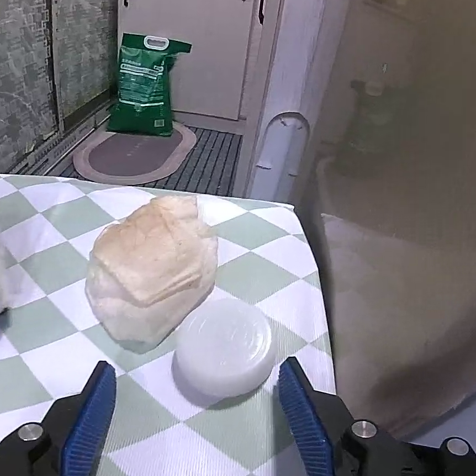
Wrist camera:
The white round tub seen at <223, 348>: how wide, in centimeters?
Around 4.1 centimeters
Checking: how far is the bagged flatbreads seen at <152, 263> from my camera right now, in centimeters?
Around 14.5 centimeters
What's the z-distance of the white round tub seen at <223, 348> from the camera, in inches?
Around 4.9 inches
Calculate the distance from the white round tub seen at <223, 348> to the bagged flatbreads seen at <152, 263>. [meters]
Around 0.048 meters
